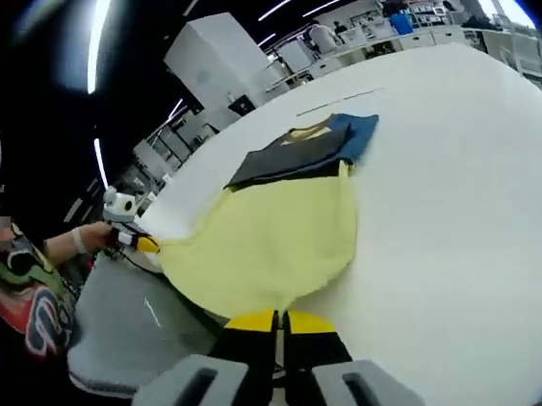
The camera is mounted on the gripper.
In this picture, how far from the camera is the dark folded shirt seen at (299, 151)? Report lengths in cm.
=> 36.9cm.
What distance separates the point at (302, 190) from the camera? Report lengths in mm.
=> It's 277mm away.
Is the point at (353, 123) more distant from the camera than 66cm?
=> No
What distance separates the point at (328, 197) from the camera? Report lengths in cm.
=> It's 23.3cm away.
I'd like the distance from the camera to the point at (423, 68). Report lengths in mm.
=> Approximately 358mm.
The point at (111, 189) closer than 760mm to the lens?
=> Yes
